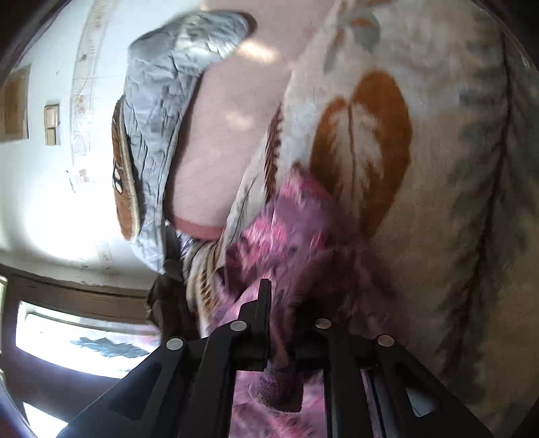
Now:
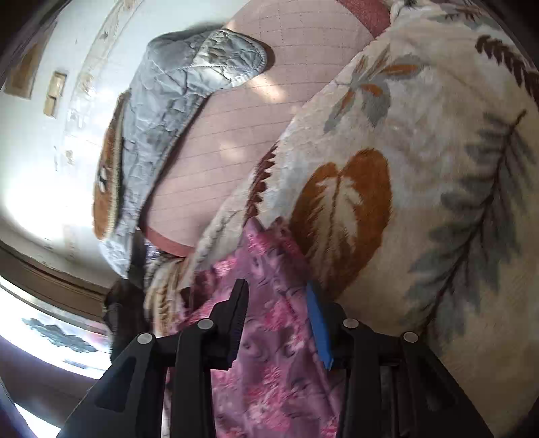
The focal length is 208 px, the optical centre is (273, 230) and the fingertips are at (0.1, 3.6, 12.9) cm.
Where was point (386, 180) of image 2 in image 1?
[398, 95]
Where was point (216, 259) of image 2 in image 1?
[244, 227]
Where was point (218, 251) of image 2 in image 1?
[246, 219]
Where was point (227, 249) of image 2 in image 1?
[253, 215]
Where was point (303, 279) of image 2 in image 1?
[336, 219]
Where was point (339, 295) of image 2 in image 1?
[378, 228]
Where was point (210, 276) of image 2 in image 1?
[241, 245]
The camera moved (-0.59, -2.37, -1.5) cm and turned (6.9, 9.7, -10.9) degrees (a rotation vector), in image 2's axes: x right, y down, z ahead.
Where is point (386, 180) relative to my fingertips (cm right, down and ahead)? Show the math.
Match in image 1: (398, 95)
Lens distortion: too large to triangulate
Estimated depth ~ 13.6 cm
Right of the camera ~ 8.5 cm
Down from the camera ~ -3.7 cm
From the fingertips = (right, down, depth) - fingertips = (8.5, -3.7, 13.6) - (0.1, 3.6, 12.9) = (8.4, -7.3, 0.7) cm
Is that point where the fingertips would close? no
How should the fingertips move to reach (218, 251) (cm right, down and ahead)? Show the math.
Match in image 1: (246, 219)
Lens distortion: small
Corrected for the turn = (246, 219) rotated by (-6.9, -9.7, 10.9) degrees = (210, 236)
Parallax in y = 236 - 251 = -15 px
Pixels from centre = 236 - 230 = 6 px
Depth = (focal length * move down - pixels from centre * move ahead) / parallax = (208 * (-2.37) - 6 * (-1.5)) / (-15) = (-492.96 - (-9)) / (-15) = -483.96 / (-15) = 32.3 cm
Right of the camera ~ -8.8 cm
Down from the camera ~ 3.3 cm
From the fingertips = (right, down, depth) - fingertips = (-8.8, 3.3, 32.3) - (0.1, 3.6, 12.9) = (-8.9, -0.3, 19.4) cm
Is that point where the fingertips would close? no
